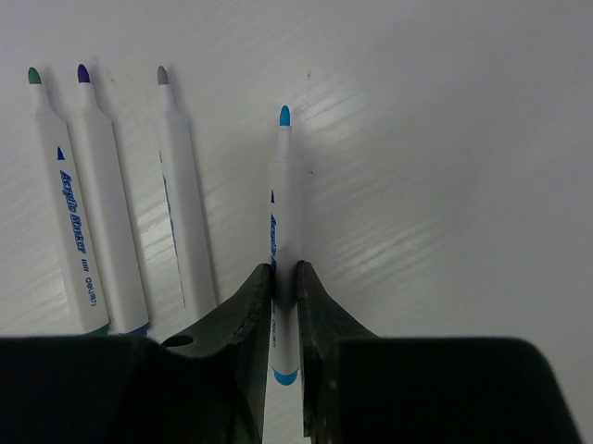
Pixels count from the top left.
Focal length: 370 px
The spot at x=353, y=275 has a depth from the camera of 16 cm.
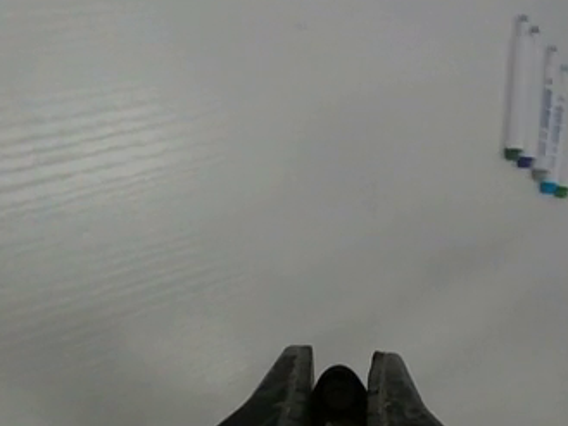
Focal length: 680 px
The spot at x=6, y=194 has a depth from the camera of 26 cm.
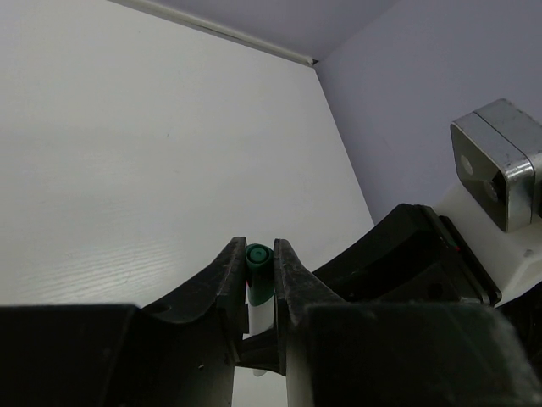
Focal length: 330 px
The spot at x=362, y=174 has a depth from the camera of 78 cm.
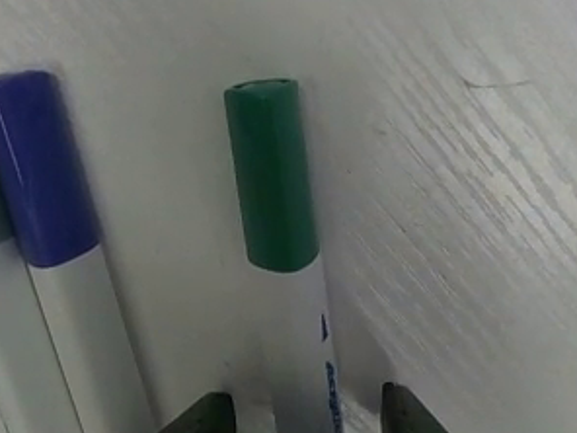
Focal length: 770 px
The spot at x=71, y=260 has a depth from the camera of 13 cm.
